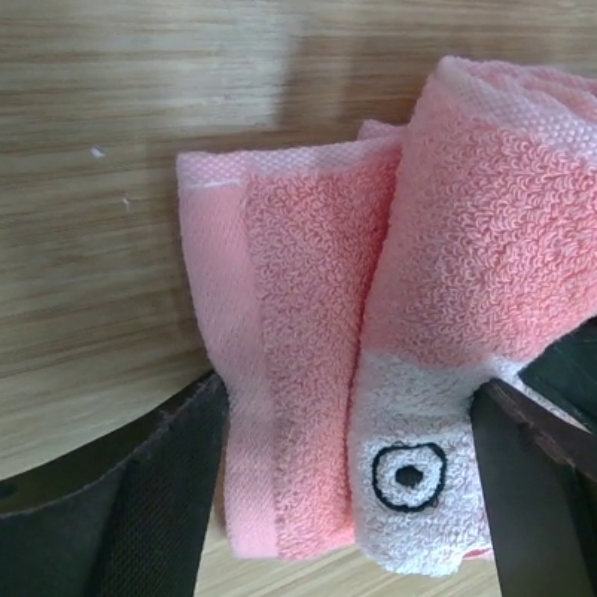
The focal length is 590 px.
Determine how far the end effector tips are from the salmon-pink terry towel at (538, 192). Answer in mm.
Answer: 69mm
